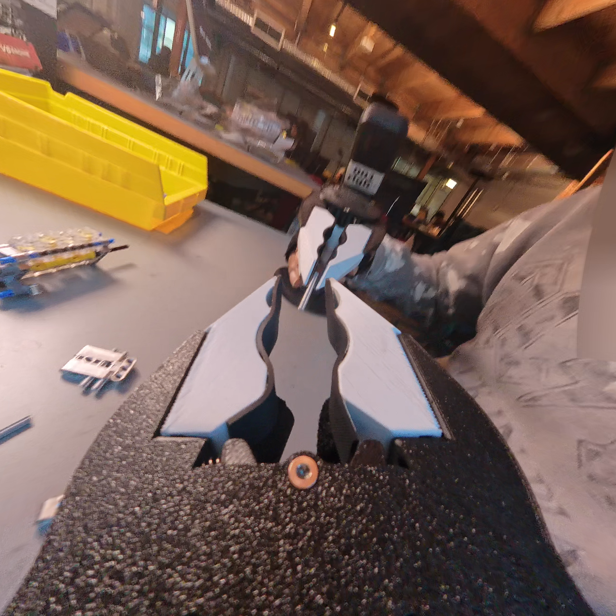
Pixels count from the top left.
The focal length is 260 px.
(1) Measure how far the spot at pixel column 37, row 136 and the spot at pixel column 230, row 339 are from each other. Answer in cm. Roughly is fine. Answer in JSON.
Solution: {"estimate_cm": 44}
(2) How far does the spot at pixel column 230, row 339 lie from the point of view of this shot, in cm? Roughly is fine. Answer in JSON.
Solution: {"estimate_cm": 9}
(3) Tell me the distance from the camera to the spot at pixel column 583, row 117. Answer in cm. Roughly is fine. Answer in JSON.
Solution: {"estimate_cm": 346}
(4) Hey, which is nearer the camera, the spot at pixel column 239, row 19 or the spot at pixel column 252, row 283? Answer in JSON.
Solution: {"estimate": "spot at pixel column 252, row 283"}
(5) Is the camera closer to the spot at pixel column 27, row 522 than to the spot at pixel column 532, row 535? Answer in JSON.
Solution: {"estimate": false}
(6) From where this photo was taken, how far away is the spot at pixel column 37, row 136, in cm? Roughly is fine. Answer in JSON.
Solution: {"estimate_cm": 32}
